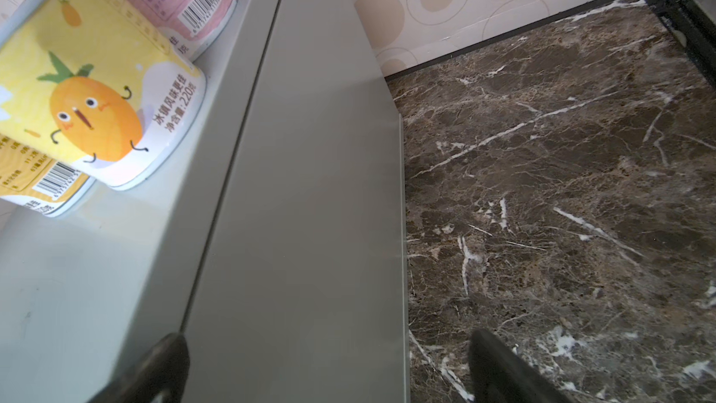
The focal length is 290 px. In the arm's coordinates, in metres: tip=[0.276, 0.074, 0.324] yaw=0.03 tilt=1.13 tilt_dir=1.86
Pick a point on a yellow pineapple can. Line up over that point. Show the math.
Yellow pineapple can: pixel (79, 82)
Where the gripper would land: (460, 378)
Offset right in the picture ≈ -0.060 m
Offset up in the picture ≈ 0.077 m
Picture right, in the arm's axes = (cos(yaw), sin(yaw)) = (cos(0.03), sin(0.03)) = (1.000, 0.030)
Picture up, in the arm's axes = (-sin(yaw), cos(yaw)) = (-0.030, 1.000)
Move = offset right · picture right + offset up · picture up = -0.060 · (1.000, 0.030) + 0.077 · (-0.030, 1.000) = (-0.062, 0.075) m
New position = tip + move = (0.276, 0.074) + (-0.062, 0.075) = (0.214, 0.149) m
Length of the move = √((-0.062)² + 0.075²) = 0.097 m
Lined up already (within 0.02 m)? 0.097 ≥ 0.02, so no
